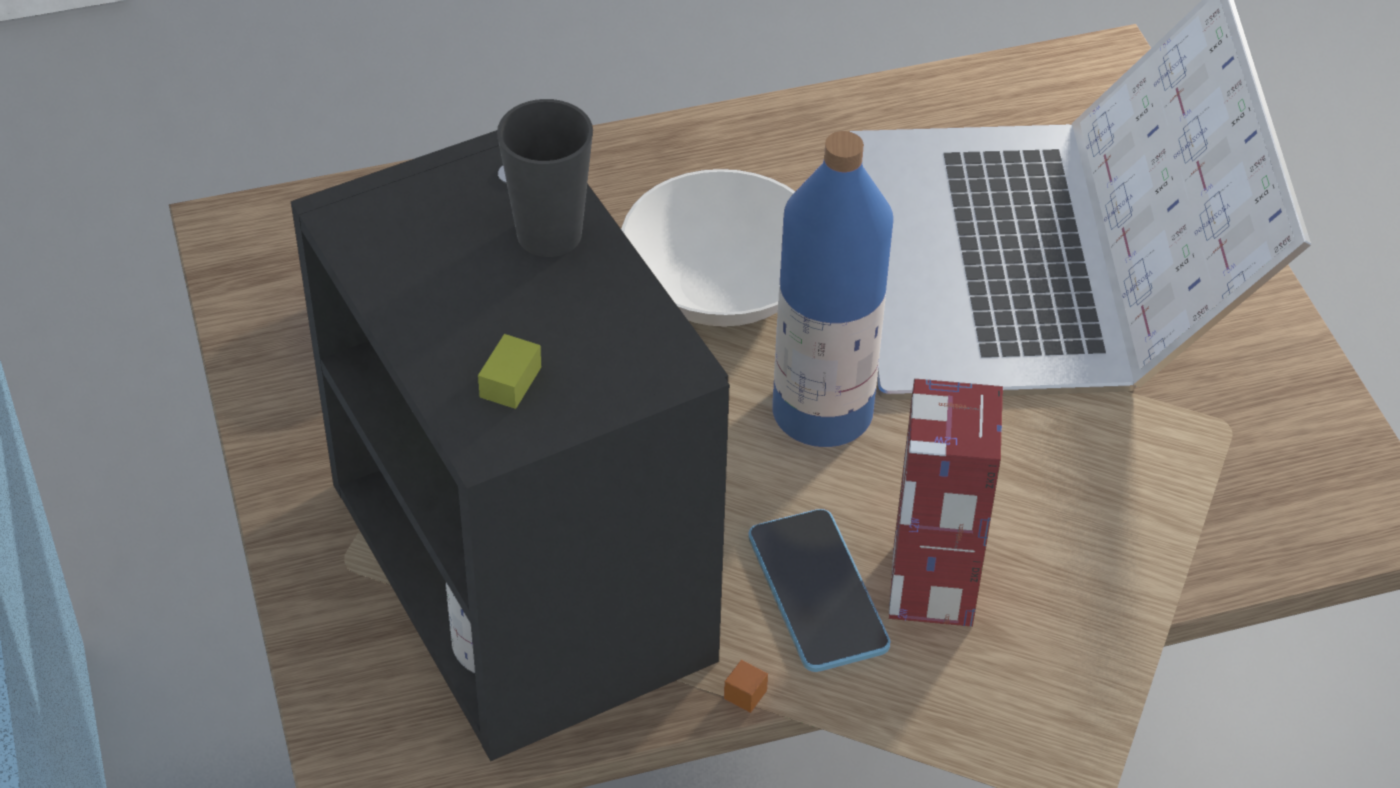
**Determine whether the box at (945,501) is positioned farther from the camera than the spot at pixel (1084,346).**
No.

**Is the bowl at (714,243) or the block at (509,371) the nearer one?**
The block.

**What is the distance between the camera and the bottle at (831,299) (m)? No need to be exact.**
2.0 metres.

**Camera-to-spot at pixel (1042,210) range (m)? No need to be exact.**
2.3 metres.

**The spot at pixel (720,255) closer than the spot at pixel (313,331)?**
No.

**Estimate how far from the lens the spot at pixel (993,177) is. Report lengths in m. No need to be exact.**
2.3 metres.

